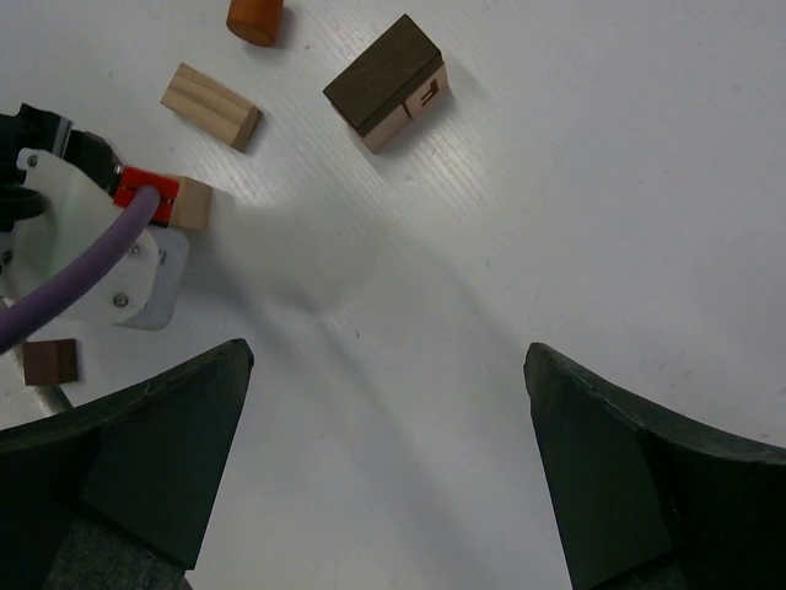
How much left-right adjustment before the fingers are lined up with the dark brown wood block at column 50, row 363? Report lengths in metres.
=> For the dark brown wood block at column 50, row 363: 0.232 m left.
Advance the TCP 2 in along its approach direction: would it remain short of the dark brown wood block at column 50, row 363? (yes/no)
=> Yes
